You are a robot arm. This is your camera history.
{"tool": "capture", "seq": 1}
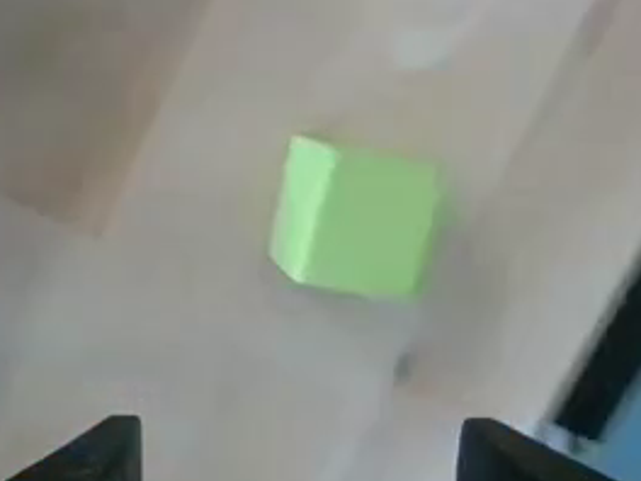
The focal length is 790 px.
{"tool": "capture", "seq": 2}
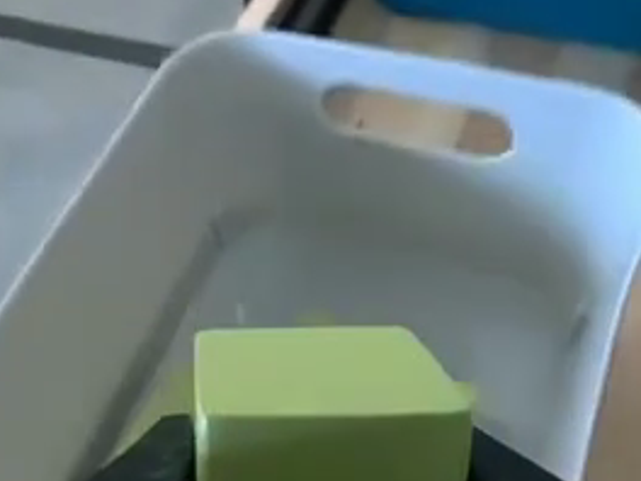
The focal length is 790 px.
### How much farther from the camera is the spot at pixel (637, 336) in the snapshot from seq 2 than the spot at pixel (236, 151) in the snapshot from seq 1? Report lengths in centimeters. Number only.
6.4

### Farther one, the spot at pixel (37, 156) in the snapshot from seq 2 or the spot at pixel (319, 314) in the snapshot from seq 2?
spot at pixel (37, 156) in the snapshot from seq 2

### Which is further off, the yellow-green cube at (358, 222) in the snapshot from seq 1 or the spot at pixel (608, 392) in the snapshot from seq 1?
spot at pixel (608, 392) in the snapshot from seq 1

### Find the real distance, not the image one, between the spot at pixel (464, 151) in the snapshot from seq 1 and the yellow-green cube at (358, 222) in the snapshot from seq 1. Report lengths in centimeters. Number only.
5.2

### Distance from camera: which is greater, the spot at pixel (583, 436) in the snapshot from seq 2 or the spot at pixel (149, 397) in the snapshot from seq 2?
spot at pixel (149, 397) in the snapshot from seq 2

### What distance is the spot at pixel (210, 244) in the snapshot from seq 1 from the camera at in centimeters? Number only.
19.7

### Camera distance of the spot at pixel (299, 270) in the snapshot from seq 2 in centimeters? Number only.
27.7

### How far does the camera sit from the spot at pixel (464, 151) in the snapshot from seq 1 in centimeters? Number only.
21.2

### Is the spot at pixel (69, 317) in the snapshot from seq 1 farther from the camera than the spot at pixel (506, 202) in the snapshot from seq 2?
nope

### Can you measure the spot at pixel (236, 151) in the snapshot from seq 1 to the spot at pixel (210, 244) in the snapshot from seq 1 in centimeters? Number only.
2.4

